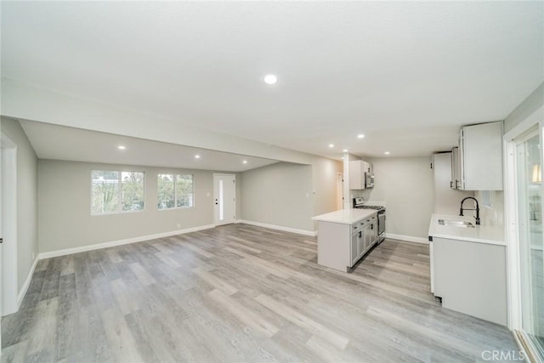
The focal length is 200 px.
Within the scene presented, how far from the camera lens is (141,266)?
153 inches

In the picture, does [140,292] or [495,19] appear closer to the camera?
[495,19]

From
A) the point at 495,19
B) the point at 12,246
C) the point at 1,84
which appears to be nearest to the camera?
the point at 495,19

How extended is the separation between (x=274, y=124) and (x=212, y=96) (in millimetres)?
1112

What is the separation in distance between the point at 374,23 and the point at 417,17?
0.20 m

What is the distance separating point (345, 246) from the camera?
3549 millimetres

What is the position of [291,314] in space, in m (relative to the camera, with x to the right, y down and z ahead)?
(0.23, 1.59, 2.42)

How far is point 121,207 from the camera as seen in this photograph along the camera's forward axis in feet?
17.8

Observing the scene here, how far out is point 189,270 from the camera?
12.1 feet

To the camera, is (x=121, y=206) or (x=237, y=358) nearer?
(x=237, y=358)

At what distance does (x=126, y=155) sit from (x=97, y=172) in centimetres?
116

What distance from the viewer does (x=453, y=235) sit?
2.54 m

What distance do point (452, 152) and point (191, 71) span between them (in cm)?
513

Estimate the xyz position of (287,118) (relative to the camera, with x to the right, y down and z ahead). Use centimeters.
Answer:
(21, -82, 264)

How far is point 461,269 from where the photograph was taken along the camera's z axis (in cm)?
244

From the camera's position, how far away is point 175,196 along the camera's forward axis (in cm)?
652

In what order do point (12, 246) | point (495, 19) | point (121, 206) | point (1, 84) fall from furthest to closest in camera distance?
point (121, 206)
point (12, 246)
point (1, 84)
point (495, 19)

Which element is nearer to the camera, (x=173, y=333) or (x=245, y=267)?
(x=173, y=333)

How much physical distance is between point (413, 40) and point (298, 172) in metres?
5.22

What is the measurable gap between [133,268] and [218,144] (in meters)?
2.87

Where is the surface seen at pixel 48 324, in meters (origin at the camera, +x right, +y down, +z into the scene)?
(-2.55, 1.63, 2.30)

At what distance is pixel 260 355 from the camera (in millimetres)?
1842

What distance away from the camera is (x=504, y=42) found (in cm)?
117
